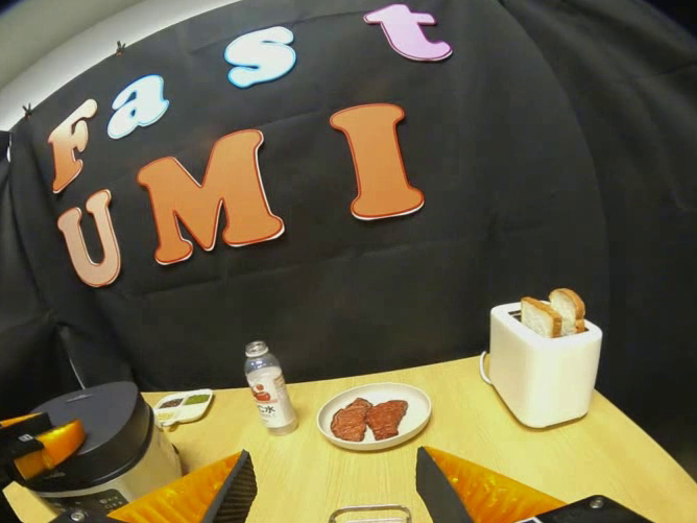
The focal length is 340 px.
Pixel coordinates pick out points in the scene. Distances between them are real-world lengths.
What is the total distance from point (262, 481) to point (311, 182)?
66.5 cm

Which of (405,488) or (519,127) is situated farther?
(519,127)

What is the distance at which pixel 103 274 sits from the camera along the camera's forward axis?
799mm

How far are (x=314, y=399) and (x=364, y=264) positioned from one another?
1.144ft

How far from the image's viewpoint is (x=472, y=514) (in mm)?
73

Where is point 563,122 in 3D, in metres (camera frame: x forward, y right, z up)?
(0.656, 0.553, 0.429)

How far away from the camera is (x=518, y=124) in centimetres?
67.0

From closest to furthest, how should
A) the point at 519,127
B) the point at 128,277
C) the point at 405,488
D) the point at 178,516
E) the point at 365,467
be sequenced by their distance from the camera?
the point at 178,516 < the point at 405,488 < the point at 365,467 < the point at 519,127 < the point at 128,277

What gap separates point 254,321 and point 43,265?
33.87 inches

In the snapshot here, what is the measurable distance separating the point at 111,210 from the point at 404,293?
0.83 metres

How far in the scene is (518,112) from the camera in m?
0.67

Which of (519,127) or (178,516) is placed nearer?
(178,516)

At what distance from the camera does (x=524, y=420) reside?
0.39m

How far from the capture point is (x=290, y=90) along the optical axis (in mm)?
695

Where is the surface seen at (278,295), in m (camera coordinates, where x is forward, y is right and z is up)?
(0.763, -0.164, -0.090)

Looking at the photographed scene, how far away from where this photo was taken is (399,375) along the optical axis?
680 millimetres

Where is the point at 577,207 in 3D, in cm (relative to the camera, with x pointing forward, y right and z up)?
(68.1, 56.8, 17.5)

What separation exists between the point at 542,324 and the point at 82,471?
592 millimetres

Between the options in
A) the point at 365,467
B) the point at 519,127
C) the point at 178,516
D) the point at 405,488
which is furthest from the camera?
the point at 519,127

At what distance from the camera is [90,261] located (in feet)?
2.61

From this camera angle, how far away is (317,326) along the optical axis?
76.6 centimetres

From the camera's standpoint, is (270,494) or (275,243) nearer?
(270,494)

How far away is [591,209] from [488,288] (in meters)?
0.38
